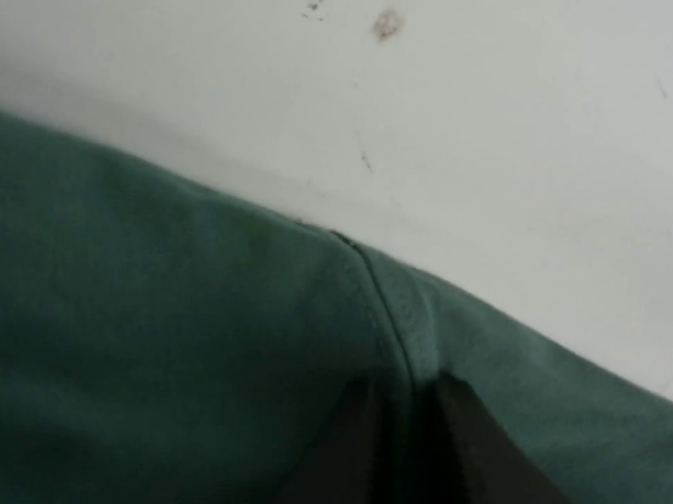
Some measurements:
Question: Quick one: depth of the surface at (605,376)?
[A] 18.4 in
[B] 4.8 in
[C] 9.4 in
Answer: B

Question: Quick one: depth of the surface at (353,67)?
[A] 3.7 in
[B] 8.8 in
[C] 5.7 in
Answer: C

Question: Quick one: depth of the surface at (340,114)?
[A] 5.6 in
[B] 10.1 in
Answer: A

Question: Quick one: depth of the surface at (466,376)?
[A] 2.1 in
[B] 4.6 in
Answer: B

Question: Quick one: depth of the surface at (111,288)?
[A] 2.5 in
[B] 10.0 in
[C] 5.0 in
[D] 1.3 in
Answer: C

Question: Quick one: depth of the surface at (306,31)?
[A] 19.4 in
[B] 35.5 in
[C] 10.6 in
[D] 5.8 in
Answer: D

